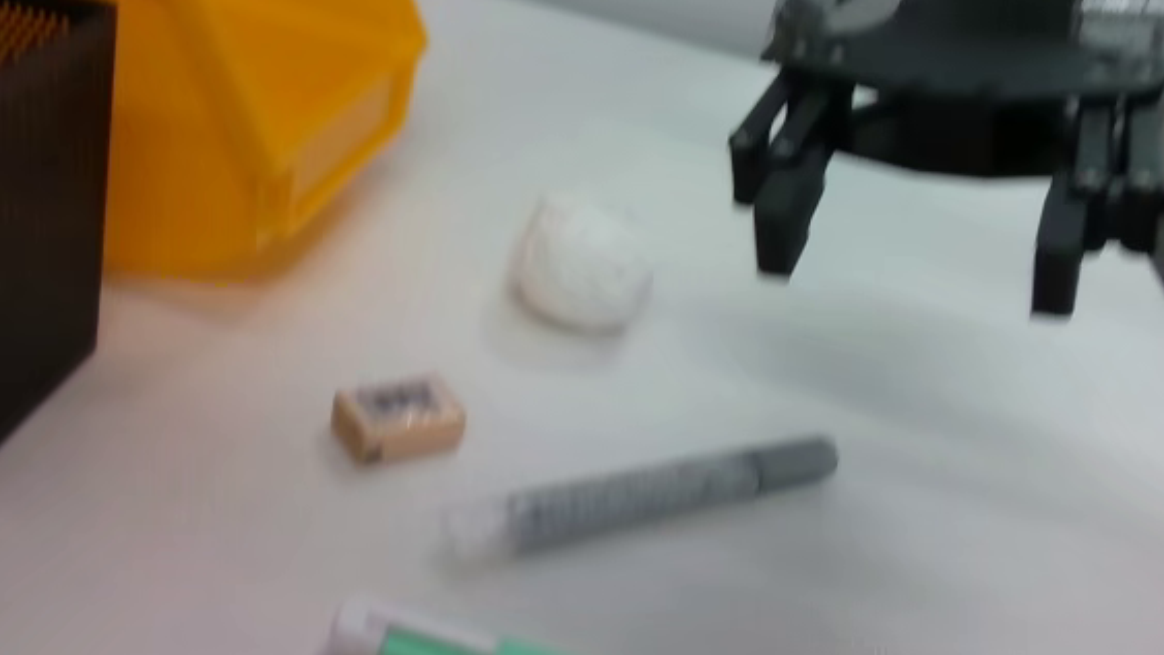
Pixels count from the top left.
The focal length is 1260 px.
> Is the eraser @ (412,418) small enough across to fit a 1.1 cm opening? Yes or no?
no
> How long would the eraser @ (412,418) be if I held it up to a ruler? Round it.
4 cm, roughly.
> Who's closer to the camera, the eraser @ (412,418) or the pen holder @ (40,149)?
Looks like the pen holder.
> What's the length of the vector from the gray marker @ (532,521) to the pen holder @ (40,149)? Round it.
Straight line: 16 cm.
